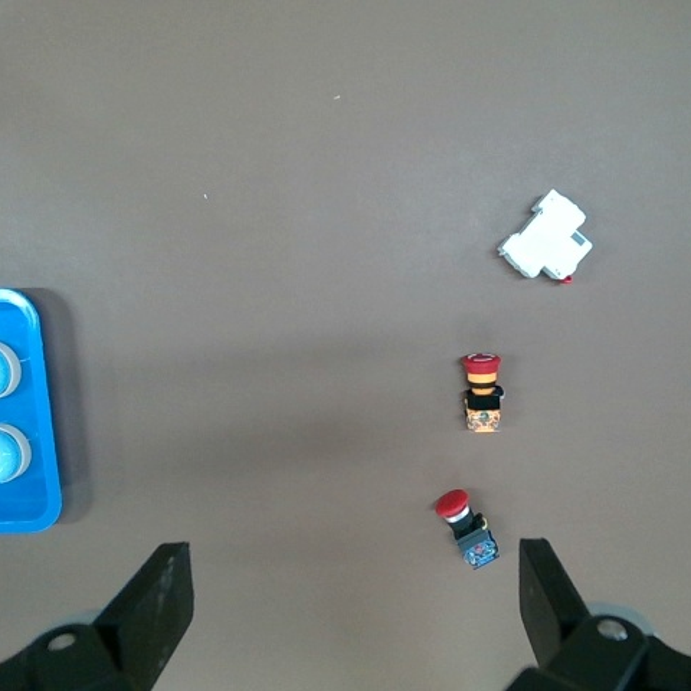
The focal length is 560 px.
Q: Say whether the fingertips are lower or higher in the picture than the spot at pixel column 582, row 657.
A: In the picture, the fingertips appear higher than the spot at pixel column 582, row 657.
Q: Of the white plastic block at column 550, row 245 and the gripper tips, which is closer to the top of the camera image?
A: The white plastic block at column 550, row 245 is nearer the top of the camera image than the gripper tips.
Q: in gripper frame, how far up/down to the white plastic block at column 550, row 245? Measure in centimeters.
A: It's 11.4 cm up in the gripper's frame.
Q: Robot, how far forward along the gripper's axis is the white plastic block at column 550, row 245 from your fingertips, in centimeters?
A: About 38.7 cm, forward only.
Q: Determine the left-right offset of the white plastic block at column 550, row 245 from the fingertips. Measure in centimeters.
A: 16.7 cm right, approximately.
